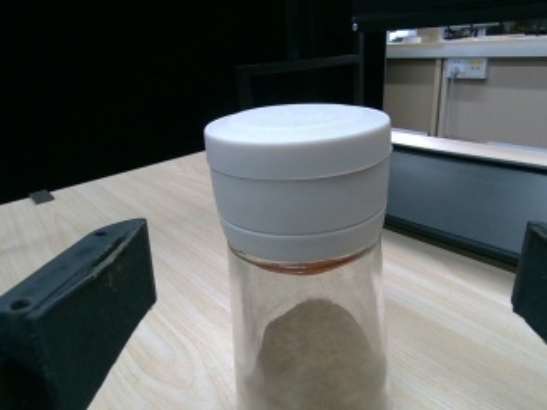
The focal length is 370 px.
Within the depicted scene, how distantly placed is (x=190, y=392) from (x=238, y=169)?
14.9 cm

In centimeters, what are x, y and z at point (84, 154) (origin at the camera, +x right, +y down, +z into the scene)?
(-62.7, -16.8, 127.5)

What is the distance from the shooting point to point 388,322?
0.737 ft

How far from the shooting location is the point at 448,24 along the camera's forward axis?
39.2cm

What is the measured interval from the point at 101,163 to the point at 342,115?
136.1cm

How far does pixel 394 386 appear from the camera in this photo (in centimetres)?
18.4

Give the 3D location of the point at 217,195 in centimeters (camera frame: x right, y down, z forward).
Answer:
(-1.6, -0.3, 10.8)

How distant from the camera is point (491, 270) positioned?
261mm

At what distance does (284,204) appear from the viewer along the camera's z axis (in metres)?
0.10

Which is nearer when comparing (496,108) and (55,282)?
(55,282)

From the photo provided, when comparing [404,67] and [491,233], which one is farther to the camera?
[404,67]

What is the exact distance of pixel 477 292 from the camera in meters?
0.24

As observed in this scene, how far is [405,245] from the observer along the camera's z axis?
0.30m

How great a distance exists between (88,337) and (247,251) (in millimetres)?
49

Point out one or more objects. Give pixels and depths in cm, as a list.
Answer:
- table (464,340): 20.6 cm
- rack (482,205): 34.5 cm
- white-capped jar (303,257): 10.2 cm

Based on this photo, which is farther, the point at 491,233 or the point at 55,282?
the point at 491,233

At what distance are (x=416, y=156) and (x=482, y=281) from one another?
0.27 m

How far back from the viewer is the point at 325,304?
0.360ft
